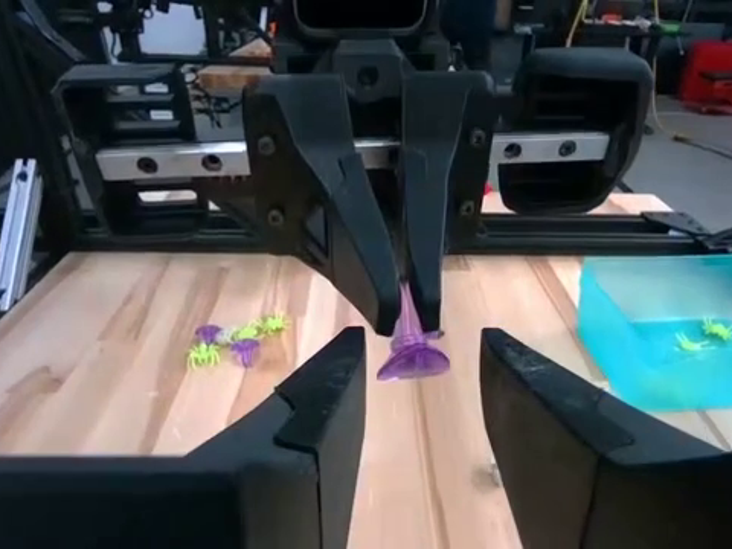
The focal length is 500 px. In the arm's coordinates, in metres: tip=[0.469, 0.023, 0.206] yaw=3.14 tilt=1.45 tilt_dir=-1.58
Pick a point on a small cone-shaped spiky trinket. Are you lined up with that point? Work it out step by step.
Small cone-shaped spiky trinket: at (412, 356)
Going straight down, the gripper lands at: (434, 355)
Gap right in the image: about -0.006 m
Gap up in the image: about -0.006 m
Image right, in the arm's axes = (cos(yaw), sin(yaw)) = (cos(3.14), sin(3.14)) = (-1.000, 0.002)
Image up, in the arm's axes = (-sin(yaw), cos(yaw)) = (-0.002, -1.000)
Move = gap right * image right + gap up * image up = -0.006 * (-1.000, 0.002) + (-0.006) * (-0.002, -1.000) = (0.006, 0.006) m
New position = tip + move = (0.469, 0.023) + (0.006, 0.006) = (0.475, 0.029) m
Length of the move = sqrt(0.006^2 + 0.006^2) = 0.008 m
Lined up (within 0.02 m)? 0.008 < 0.02, so yes
